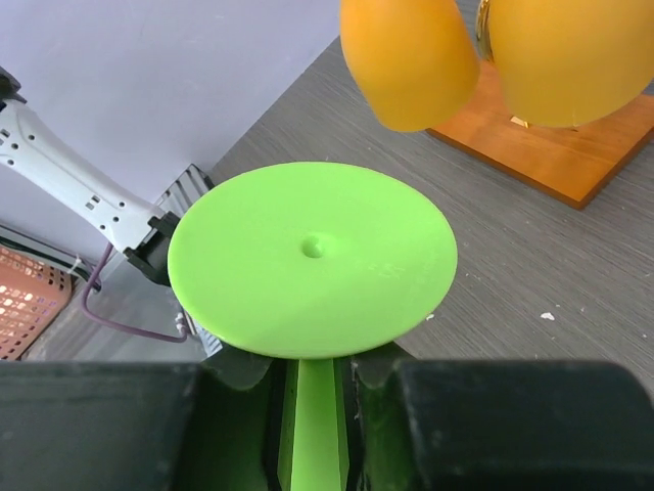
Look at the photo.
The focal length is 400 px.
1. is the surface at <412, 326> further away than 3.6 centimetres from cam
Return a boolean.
true
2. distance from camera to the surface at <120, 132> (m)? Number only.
0.702
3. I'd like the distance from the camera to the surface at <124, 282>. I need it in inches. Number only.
29.3
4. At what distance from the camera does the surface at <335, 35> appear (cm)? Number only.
78.0
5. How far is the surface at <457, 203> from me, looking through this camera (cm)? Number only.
45.0
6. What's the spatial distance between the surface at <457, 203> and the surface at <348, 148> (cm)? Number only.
19.8
